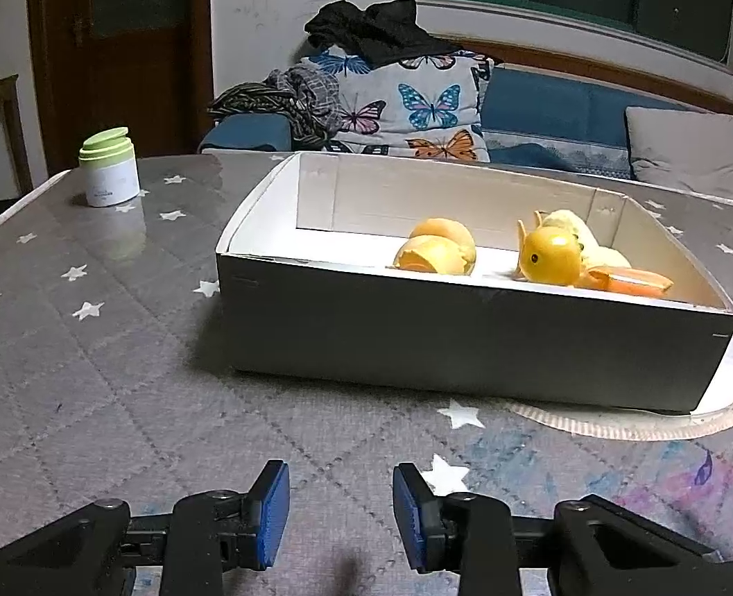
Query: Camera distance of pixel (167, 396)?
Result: about 259 mm
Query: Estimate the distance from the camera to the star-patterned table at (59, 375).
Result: about 267 mm
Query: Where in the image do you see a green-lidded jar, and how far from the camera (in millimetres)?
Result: (109, 176), 495 mm
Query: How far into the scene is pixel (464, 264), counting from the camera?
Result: about 306 mm
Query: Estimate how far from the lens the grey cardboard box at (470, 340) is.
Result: about 249 mm
